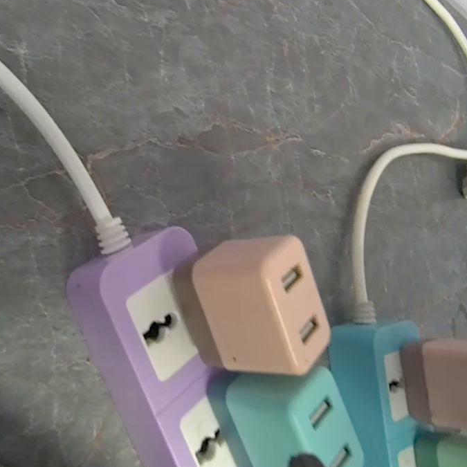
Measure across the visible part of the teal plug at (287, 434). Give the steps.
True span ≈ 4.7 cm
Edges: (234, 455), (346, 412)
Apparent span = √((346 - 234)² + (455 - 412)²) = 120 px
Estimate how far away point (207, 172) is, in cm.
24.9
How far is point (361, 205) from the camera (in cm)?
31.1
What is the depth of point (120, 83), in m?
0.23
